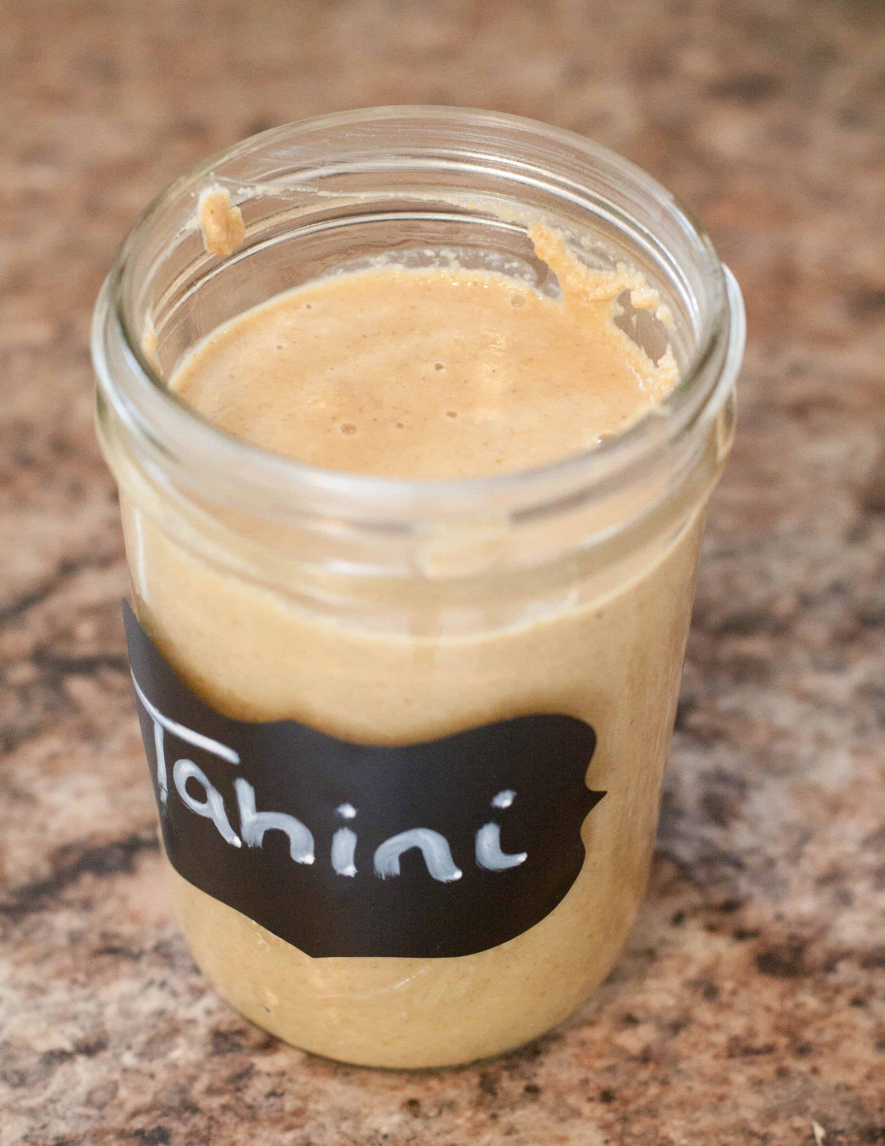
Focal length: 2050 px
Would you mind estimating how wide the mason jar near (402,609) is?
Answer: 6.5 cm.
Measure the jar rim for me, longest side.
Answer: 7.0 cm.
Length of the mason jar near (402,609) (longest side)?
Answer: 11.3 cm.
